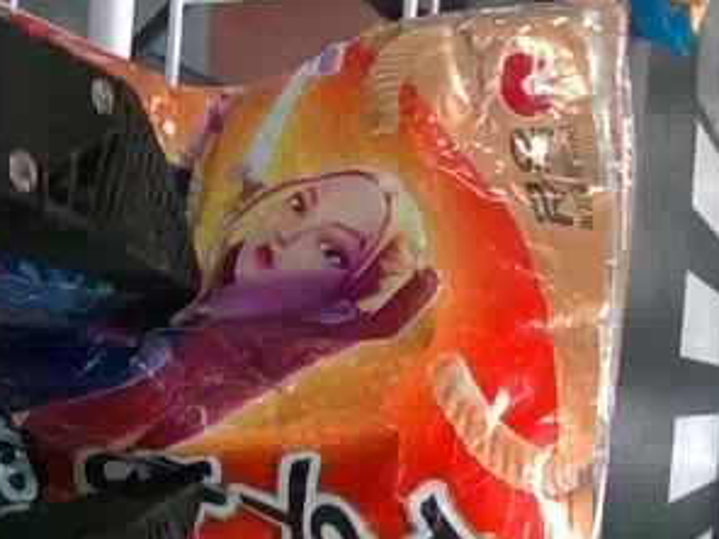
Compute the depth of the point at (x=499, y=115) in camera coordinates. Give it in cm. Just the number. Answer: 18.2
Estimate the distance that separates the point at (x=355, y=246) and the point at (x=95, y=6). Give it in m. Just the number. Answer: 0.172
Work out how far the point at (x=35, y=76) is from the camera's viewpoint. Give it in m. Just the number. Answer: 0.136
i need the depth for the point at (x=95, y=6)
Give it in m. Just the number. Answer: 0.313
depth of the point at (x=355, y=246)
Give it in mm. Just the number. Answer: 177
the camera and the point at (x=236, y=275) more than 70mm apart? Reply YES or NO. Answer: YES.
